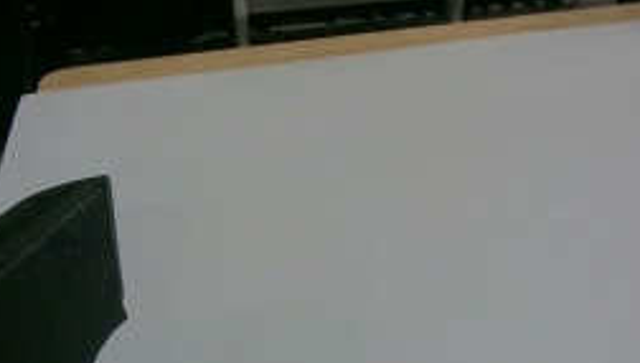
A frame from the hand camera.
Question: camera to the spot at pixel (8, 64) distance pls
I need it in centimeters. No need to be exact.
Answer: 128

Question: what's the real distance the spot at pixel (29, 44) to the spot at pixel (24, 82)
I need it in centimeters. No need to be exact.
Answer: 9

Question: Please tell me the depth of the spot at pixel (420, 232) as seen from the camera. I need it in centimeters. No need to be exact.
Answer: 28

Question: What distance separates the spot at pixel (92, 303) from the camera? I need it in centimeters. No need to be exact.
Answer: 8

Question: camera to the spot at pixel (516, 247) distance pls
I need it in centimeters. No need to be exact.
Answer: 27

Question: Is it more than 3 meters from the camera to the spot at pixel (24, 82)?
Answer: no

